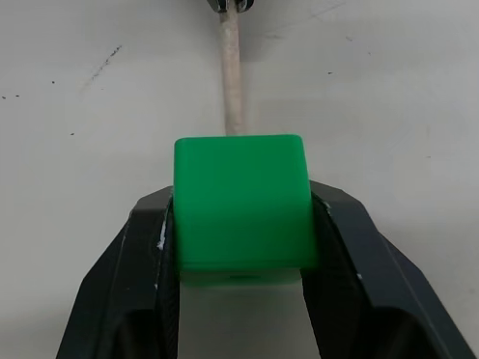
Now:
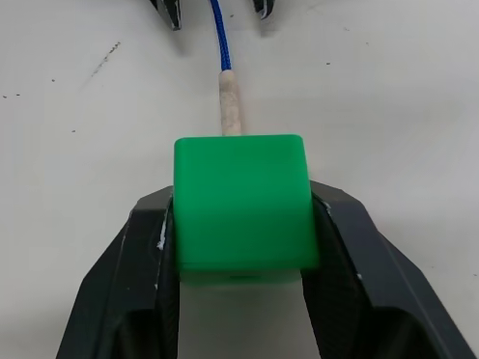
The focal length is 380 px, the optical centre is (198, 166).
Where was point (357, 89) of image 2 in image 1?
[359, 97]
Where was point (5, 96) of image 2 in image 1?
[5, 96]
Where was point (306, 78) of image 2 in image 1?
[308, 85]
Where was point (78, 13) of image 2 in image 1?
[81, 14]
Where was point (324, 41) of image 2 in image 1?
[328, 48]
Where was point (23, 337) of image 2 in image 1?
[17, 340]
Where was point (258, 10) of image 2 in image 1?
moved
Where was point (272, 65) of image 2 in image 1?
[275, 71]
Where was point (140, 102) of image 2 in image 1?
[140, 106]
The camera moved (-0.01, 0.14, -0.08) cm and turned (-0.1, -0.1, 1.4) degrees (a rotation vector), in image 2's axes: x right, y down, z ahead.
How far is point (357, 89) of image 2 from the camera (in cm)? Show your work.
Match in image 1: (359, 97)
Lens distortion: small
Without the rotation = (359, 97) rotated by (0.1, 0.1, -1.4) degrees = (358, 92)
Disparity in y = 92 - 89 = 3 px, too small to triangulate
Estimated depth ≈ 11.4 cm
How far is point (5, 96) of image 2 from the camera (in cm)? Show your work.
Match in image 1: (5, 96)
Lens distortion: small
Without the rotation = (5, 96) rotated by (0.1, 0.1, -1.4) degrees = (4, 100)
Disparity in y = 100 - 96 = 4 px, too small to triangulate
Estimated depth ≈ 12.0 cm
